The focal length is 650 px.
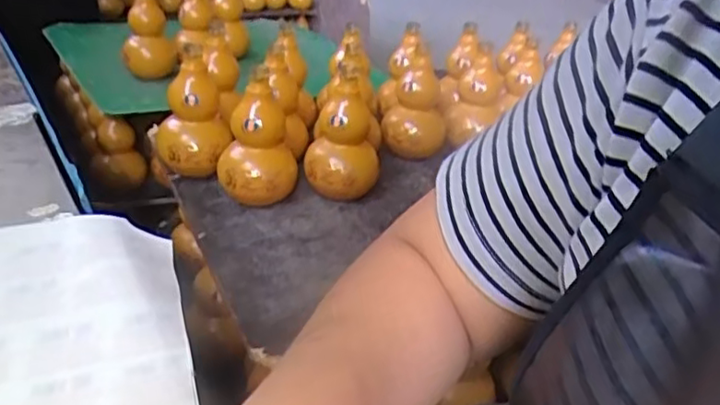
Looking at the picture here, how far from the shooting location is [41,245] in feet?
1.691

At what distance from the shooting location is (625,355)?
0.704 feet

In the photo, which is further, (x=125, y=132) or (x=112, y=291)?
(x=125, y=132)

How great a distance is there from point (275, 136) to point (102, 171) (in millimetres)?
514

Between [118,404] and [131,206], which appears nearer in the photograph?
[118,404]

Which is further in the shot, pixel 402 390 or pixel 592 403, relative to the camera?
pixel 402 390

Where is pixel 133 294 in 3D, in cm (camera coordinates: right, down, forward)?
(-16.6, 6.7, 47.5)

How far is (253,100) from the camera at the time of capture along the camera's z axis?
2.561 feet

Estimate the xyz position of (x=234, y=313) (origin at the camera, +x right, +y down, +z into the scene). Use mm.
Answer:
(-127, 112, 656)

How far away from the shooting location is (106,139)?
4.024 feet

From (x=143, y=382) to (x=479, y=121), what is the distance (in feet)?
2.543

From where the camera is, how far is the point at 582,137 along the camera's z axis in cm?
25.7

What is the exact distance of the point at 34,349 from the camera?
1.390ft

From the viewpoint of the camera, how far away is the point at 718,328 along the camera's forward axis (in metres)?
0.183

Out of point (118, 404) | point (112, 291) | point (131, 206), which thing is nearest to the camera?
point (118, 404)

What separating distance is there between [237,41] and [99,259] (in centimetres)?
106.5

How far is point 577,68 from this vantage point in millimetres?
269

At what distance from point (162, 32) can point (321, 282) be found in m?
0.729

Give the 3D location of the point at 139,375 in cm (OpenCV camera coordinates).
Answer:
(-13.9, 10.9, 40.9)

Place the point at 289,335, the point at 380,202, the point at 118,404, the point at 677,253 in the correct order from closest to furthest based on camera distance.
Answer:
the point at 677,253
the point at 118,404
the point at 289,335
the point at 380,202

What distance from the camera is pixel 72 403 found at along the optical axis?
0.387 meters

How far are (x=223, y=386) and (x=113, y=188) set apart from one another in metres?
0.519

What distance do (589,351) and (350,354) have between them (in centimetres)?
9.1
